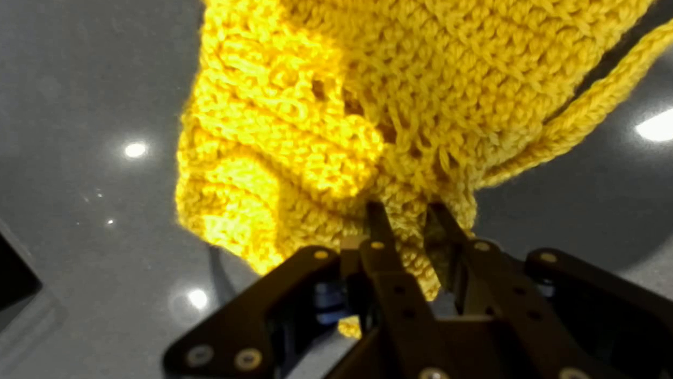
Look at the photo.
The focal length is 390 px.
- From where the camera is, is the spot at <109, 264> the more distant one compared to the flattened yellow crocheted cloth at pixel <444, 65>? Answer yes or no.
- yes
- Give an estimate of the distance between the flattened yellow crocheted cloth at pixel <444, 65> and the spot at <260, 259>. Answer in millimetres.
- about 113 millimetres
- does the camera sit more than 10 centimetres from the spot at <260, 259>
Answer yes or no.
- yes
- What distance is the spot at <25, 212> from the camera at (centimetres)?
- about 25.3 centimetres
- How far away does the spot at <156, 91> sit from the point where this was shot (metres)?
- about 0.211 metres
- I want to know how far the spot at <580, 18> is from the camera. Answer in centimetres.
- about 13.9 centimetres
